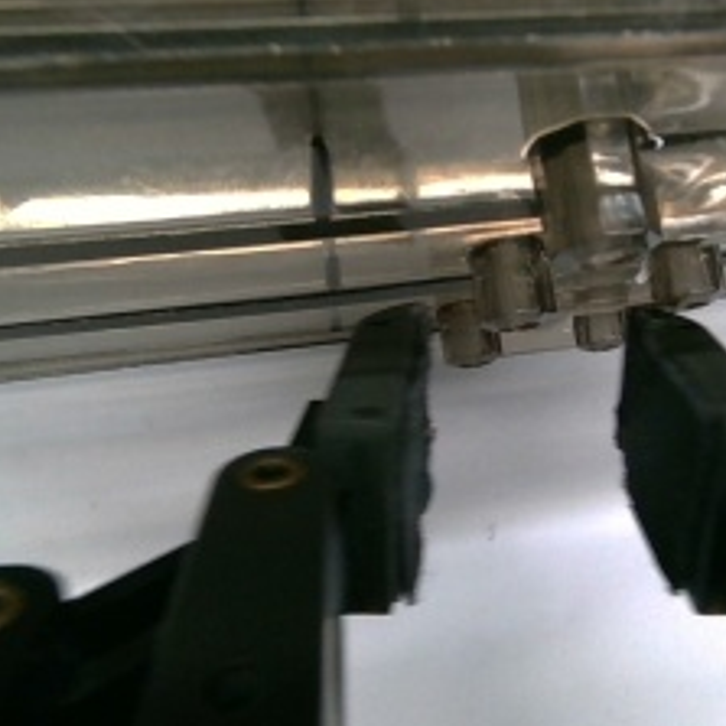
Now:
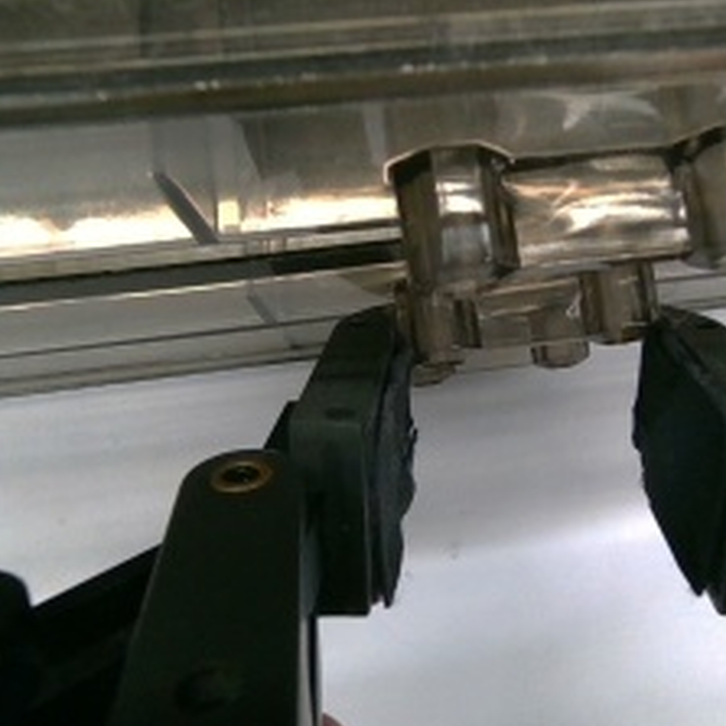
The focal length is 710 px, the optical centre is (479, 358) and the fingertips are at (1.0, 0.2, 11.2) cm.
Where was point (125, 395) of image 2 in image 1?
[159, 377]
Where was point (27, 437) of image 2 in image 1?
[56, 420]
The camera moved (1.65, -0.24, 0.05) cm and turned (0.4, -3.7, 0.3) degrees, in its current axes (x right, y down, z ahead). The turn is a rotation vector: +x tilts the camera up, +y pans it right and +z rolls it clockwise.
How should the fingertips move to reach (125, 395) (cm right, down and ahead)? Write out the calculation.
Match in image 1: (159, 377)
Lens distortion: small
With the camera's turn undone = (159, 377) rotated by (-0.4, 3.7, -0.3) degrees = (213, 383)
Parallax in x = 213 - 125 = 88 px
Pixels from centre = 213 - 479 = -266 px
Depth = (focal length * move right - pixels from centre * move ahead) / parallax = (710 * 1.65 - (-266) * 0.05) / 88 = (1171.5 - (-13.3)) / 88 = 1184.8 / 88 = 13.5 cm
Right of the camera = (x - centre x) * depth / focal length = (125 - 479) * 13.5 / 710 = -6.7 cm
Down from the camera = (y - centre y) * depth / focal length = (395 - 358) * 13.5 / 710 = 0.7 cm
From the fingertips = (right, down, depth) - fingertips = (-6.7, 0.7, 13.5) - (1.0, 0.2, 11.2) = (-7.7, 0.5, 2.3) cm
If I closed now, would that point be between the fingertips? no
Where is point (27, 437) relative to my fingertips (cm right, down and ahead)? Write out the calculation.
Match in image 1: (56, 420)
Lens distortion: small
With the camera's turn undone = (56, 420) rotated by (-0.4, 3.7, -0.3) degrees = (116, 425)
Parallax in x = 116 - 27 = 89 px
Pixels from centre = 116 - 479 = -363 px
Depth = (focal length * move right - pixels from centre * move ahead) / parallax = (710 * 1.65 - (-363) * 0.05) / 89 = (1171.5 - (-18.15)) / 89 = 1189.65 / 89 = 13.4 cm
Right of the camera = (x - centre x) * depth / focal length = (27 - 479) * 13.4 / 710 = -8.5 cm
Down from the camera = (y - centre y) * depth / focal length = (437 - 358) * 13.4 / 710 = 1.5 cm
From the fingertips = (right, down, depth) - fingertips = (-8.5, 1.5, 13.4) - (1.0, 0.2, 11.2) = (-9.5, 1.3, 2.2) cm
If I closed now, would that point be between the fingertips? no
